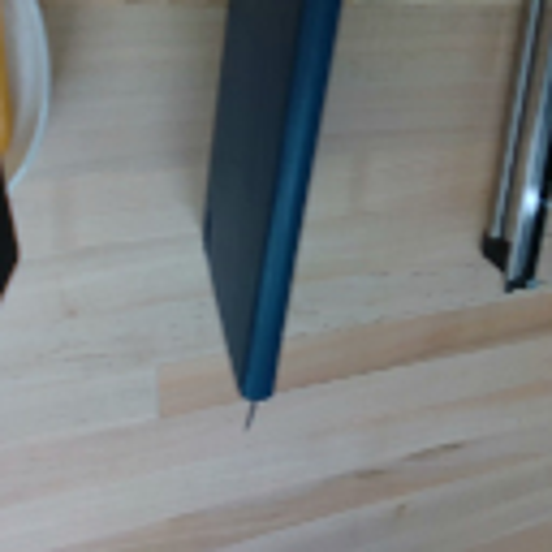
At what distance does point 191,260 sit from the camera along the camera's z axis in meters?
0.384

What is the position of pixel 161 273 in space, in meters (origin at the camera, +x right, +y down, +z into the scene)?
(-0.082, 0.000, 0.380)

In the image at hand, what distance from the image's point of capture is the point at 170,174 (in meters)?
0.361

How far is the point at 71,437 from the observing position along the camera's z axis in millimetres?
398

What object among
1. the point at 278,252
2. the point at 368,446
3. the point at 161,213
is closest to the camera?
the point at 278,252

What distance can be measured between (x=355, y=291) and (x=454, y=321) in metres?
0.104

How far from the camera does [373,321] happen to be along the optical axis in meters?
0.449

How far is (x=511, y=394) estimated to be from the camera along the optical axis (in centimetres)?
52.6

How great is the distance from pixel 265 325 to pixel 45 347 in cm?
19.6

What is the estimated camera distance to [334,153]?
392 millimetres

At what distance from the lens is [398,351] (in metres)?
0.467

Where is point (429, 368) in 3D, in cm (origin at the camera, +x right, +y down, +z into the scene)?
(13.8, 6.4, 48.3)

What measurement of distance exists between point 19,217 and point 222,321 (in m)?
0.144

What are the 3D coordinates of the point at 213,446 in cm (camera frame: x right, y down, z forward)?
(-5.2, 10.6, 43.8)

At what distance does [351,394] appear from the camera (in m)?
0.466

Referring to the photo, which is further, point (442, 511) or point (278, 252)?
point (442, 511)

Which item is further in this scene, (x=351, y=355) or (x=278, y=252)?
(x=351, y=355)

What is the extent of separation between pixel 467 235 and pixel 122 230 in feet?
0.915

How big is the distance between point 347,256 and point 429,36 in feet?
0.440

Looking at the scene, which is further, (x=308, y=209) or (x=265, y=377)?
(x=308, y=209)

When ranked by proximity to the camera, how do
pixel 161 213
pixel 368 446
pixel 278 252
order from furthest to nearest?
pixel 368 446
pixel 161 213
pixel 278 252

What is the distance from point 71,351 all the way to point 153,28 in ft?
0.575

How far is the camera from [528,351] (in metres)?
0.515
